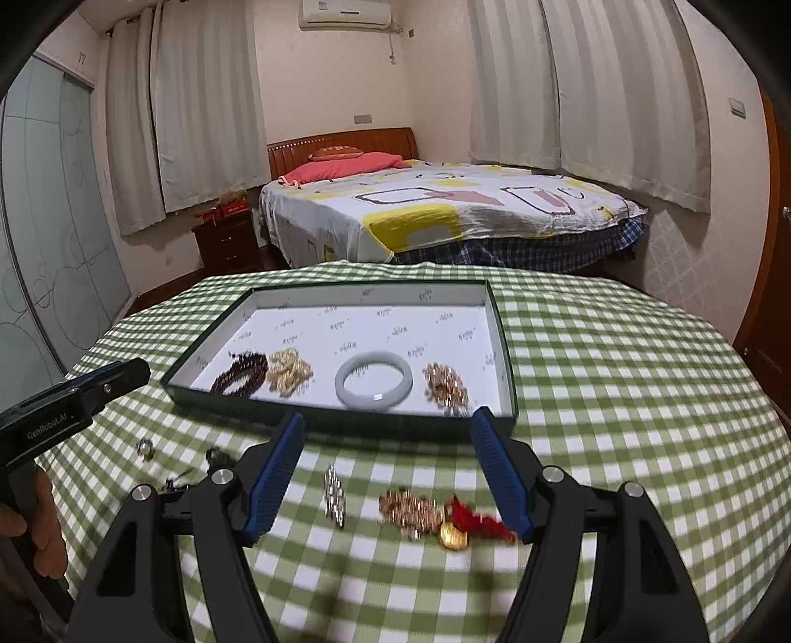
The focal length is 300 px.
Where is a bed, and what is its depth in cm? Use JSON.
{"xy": [445, 213], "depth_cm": 60.4}
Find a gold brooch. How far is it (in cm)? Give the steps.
Pixel: (446, 386)
Edge pixels: (429, 391), (462, 381)
Size in pixels = √((462 - 429)² + (391 - 381)²) = 34 px
Physical size ≈ 2.9 cm
Depth = focal length × physical size / size in pixels = 300 × 2.9 / 34 = 25.6 cm
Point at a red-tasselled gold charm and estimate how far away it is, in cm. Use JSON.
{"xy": [470, 527], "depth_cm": 15.0}
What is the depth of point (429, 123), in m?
2.23
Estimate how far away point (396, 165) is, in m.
2.05
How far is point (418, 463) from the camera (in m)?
0.20
